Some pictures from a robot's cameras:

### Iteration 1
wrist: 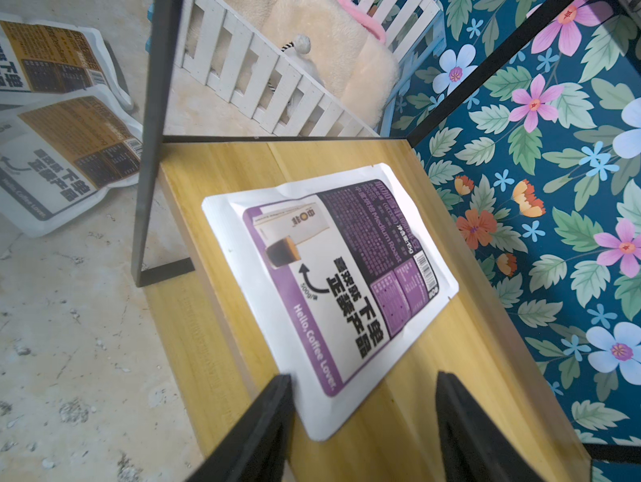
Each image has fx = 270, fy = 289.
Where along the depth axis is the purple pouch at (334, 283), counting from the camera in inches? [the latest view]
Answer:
4.4 in
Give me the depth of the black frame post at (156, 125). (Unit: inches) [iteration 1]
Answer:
4.0 in

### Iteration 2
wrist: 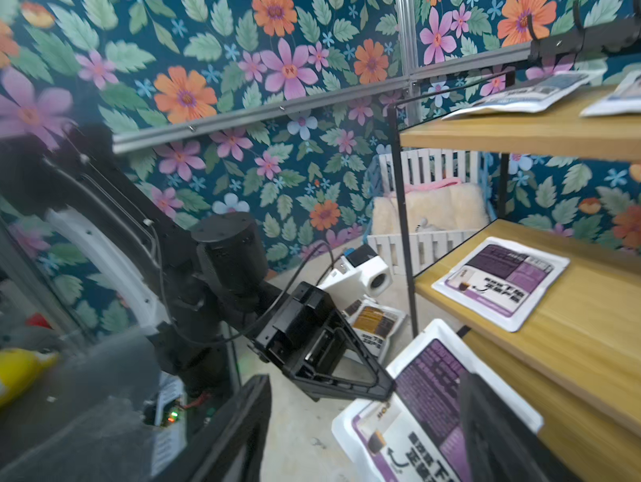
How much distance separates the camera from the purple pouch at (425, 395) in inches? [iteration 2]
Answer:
7.6 in
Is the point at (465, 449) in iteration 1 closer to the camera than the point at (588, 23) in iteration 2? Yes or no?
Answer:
Yes
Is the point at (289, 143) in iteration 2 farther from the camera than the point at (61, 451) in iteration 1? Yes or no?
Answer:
Yes
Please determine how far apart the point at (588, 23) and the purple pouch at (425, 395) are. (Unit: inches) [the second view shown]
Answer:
25.7 in
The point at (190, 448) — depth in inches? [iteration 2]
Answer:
2.9 in
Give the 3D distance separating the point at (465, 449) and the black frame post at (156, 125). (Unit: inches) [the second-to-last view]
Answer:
5.1 in
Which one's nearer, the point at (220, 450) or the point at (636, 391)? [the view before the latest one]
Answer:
The point at (220, 450)
